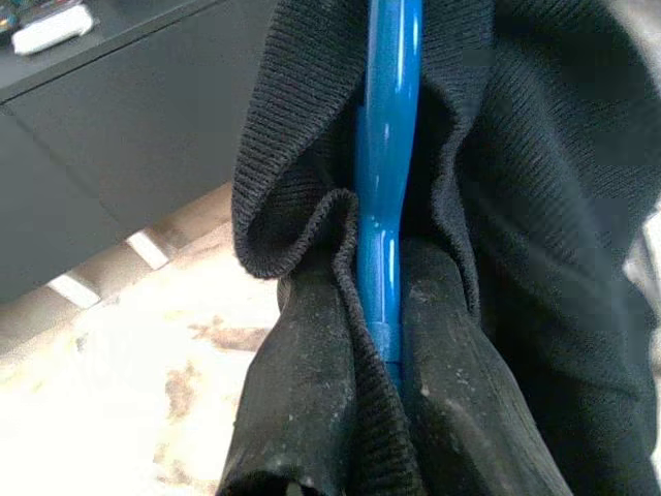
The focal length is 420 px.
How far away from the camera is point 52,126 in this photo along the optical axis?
1.973ft

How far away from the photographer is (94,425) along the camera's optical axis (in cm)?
82.5

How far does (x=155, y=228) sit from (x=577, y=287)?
3.544 ft

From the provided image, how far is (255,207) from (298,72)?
0.97 inches

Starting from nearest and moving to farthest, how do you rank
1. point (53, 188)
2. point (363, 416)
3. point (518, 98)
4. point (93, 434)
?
point (363, 416) → point (518, 98) → point (53, 188) → point (93, 434)

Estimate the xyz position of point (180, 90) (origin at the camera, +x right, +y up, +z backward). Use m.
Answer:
(-0.240, 0.258, -0.664)

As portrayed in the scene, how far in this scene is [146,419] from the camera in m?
0.812

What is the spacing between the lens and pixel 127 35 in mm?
576

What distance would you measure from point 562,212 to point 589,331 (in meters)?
0.031

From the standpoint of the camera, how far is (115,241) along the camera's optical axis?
790mm

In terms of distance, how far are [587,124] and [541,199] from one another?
0.065ft

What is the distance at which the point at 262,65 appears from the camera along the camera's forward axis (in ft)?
0.239

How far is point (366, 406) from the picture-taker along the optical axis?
0.199 ft

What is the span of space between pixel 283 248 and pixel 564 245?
0.061m

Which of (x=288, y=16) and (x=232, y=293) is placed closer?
(x=288, y=16)

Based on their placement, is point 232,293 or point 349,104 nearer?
point 349,104

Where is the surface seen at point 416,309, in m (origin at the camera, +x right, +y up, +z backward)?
(0.014, -0.010, -0.070)

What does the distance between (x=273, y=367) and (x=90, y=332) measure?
1050 millimetres

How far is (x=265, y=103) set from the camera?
2.87 inches

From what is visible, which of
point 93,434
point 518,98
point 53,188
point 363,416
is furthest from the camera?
point 93,434

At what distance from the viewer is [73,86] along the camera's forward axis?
58.1 cm

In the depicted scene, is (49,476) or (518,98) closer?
(518,98)

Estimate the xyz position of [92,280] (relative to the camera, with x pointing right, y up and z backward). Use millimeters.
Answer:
(-586, -71, -1026)
